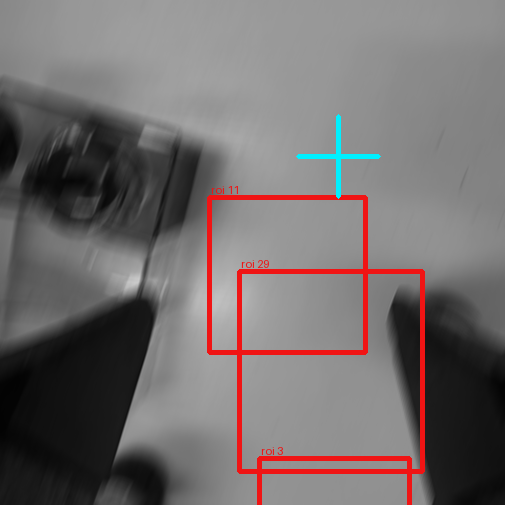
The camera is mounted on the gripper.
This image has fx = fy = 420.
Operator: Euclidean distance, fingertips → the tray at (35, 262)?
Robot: 320 millimeters
